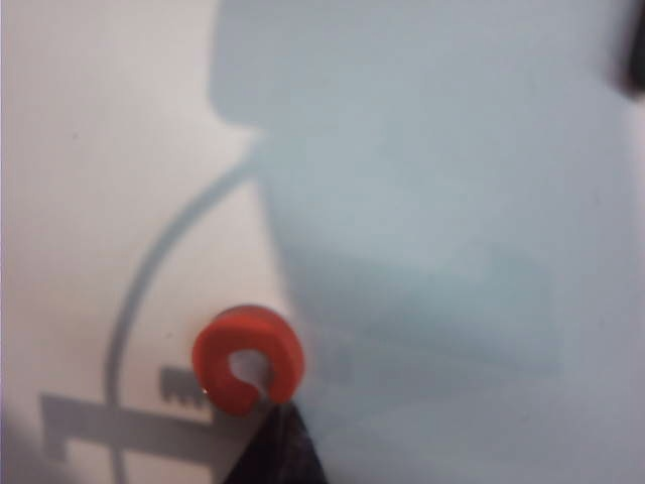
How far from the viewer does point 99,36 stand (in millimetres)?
94

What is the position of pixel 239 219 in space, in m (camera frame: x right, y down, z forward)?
(-0.019, -0.004, 0.095)

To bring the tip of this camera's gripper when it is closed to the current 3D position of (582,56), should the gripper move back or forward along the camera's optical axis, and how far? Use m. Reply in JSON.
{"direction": "back", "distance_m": 0.020}

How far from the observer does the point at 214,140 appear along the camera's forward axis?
93 millimetres

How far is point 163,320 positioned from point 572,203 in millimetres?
87

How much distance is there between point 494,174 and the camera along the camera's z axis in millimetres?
82

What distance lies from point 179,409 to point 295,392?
0.030 m

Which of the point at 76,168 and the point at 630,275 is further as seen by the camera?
the point at 76,168

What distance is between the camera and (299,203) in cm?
9.2

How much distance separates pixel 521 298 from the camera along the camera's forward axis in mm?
86

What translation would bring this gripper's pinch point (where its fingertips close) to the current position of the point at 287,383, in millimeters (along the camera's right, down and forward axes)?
(1, -8, -1)

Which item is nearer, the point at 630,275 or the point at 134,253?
the point at 630,275

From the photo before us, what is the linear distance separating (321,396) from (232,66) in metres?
0.071

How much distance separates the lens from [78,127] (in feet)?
0.327

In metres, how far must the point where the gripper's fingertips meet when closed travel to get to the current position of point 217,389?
0.016

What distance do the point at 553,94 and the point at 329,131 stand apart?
39mm

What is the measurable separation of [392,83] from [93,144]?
2.56 inches

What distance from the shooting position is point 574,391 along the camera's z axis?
87 millimetres

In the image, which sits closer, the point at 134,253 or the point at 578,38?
the point at 578,38

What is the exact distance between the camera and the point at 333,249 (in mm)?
92

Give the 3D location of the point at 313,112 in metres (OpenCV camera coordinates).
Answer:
(-0.003, -0.024, 0.087)

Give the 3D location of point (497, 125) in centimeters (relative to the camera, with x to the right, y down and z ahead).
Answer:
(3.0, -2.0, 8.1)

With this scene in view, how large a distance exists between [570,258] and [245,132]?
0.065 meters

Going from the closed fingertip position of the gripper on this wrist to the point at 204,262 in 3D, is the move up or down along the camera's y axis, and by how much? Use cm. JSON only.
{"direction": "up", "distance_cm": 3.2}

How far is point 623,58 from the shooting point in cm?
7.4
